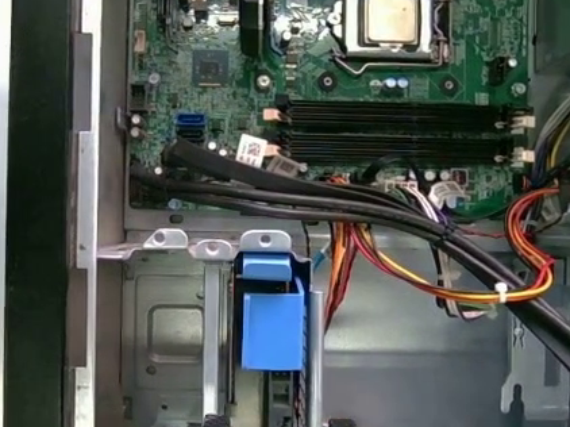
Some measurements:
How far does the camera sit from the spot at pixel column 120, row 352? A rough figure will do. 13 in
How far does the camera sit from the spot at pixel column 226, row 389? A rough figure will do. 7 in
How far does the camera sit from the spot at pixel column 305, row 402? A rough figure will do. 8 in
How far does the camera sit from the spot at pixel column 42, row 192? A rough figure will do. 6 in
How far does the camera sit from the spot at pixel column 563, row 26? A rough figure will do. 13 in
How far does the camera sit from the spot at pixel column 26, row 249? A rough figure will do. 6 in
